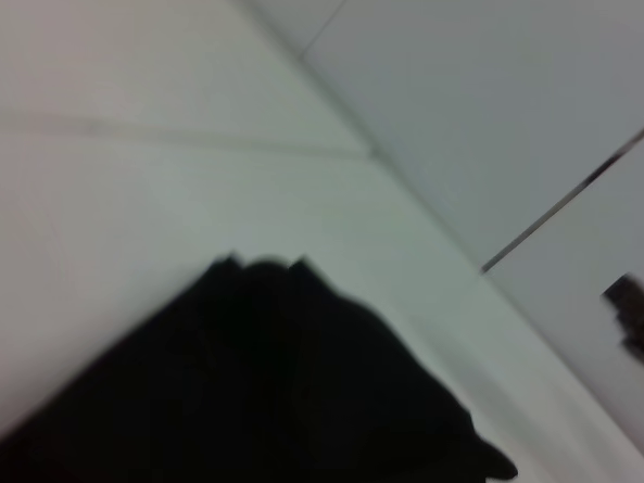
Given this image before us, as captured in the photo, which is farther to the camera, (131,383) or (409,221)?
(409,221)

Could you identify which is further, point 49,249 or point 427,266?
point 427,266

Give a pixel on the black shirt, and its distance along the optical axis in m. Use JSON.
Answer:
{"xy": [268, 407], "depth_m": 0.356}

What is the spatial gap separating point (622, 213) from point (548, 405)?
0.784ft

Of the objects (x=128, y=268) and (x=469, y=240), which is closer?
(x=128, y=268)

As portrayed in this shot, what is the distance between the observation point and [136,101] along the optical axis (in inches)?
21.04

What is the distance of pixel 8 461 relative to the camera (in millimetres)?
243

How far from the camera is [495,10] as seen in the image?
801mm

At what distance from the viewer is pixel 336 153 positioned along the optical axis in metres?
0.781

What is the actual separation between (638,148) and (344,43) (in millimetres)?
393

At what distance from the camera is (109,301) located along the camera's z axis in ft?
1.132

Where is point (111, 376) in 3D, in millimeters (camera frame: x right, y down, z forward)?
(-97, 62, 304)

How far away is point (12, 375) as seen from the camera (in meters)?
0.276

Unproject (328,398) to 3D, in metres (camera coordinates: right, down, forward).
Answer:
(0.004, 0.092, 0.384)

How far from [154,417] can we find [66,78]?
0.294m

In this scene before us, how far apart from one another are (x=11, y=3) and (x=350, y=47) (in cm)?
47.9

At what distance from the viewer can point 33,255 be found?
0.333m

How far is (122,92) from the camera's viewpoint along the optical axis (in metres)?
0.530
